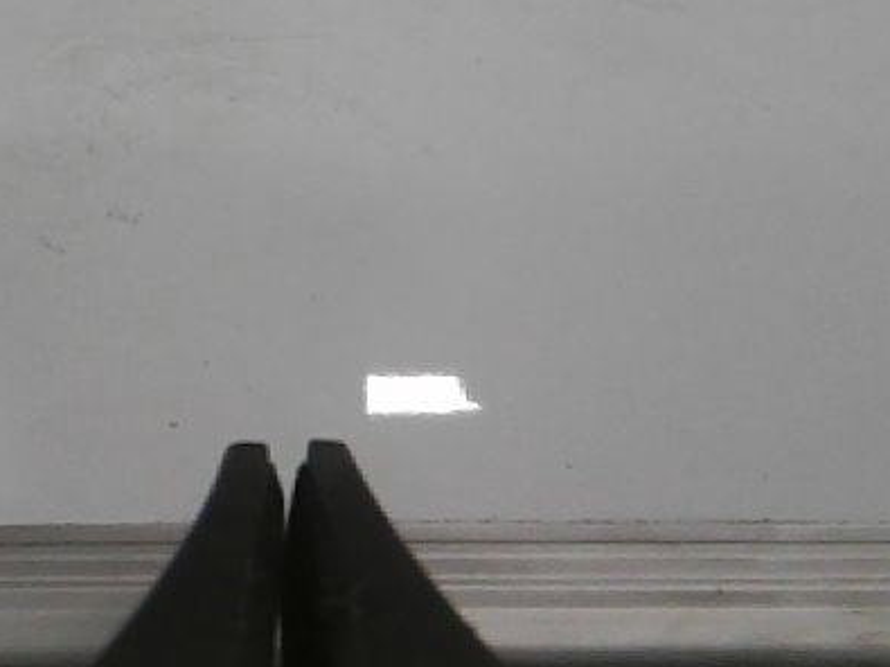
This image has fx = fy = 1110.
**Question:** If each half of the frame held a separate inventory, which half's inventory, left or right, would contain the board at column 239, row 118?
[1] left [2] right
**Answer:** [1]

**Question:** Swinging the camera to the right, is the ledge at column 690, row 580 lost from view later or earlier than the middle of the current shot?
[1] later [2] earlier
**Answer:** [1]

